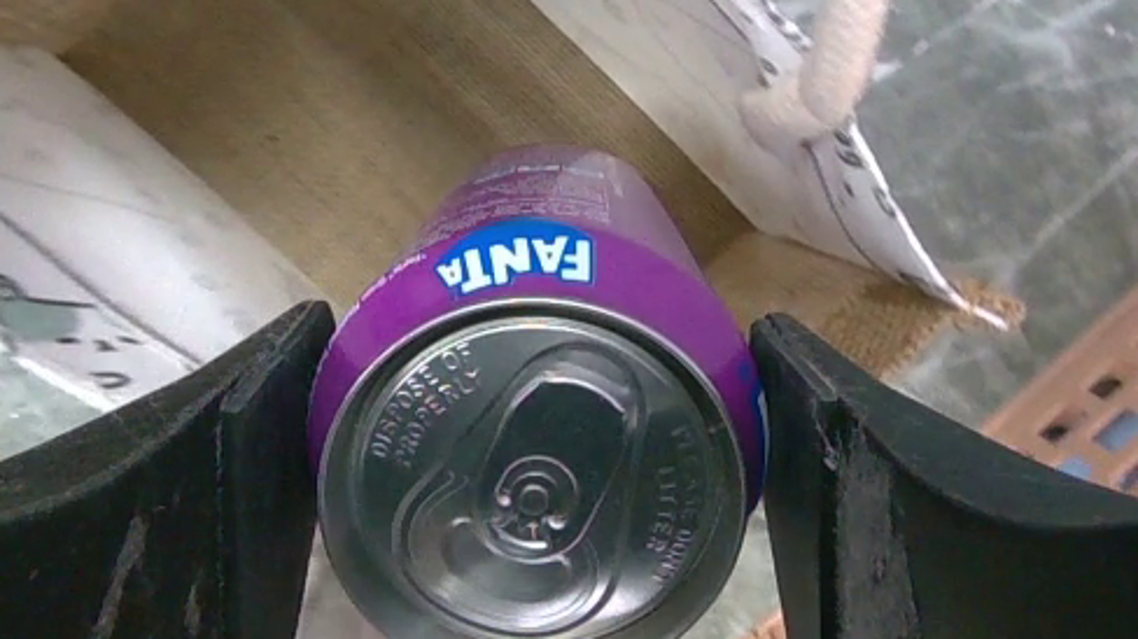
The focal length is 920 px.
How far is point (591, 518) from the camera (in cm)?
11.2
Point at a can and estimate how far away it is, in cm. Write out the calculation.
Location: (539, 409)
Endpoints: (332, 559), (727, 310)
Span in the image = √((727 - 332)² + (559 - 310)²) = 467 px
Physical span ≈ 6.0 cm
Distance = focal length · physical span / span in the image = 920 · 6.0 / 467 = 11.8 cm
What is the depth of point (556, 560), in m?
0.113
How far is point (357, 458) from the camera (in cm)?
11.4
